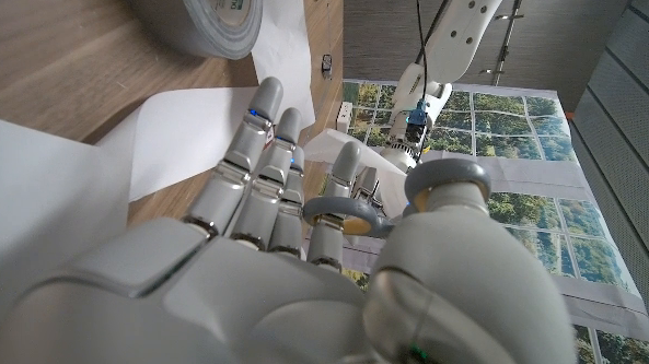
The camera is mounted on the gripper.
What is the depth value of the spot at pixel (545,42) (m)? 1.671 metres
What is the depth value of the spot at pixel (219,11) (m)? 0.248 metres
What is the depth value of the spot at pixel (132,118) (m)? 0.171 metres
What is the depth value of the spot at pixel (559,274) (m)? 0.580 metres
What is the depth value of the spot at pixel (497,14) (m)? 1.641 metres
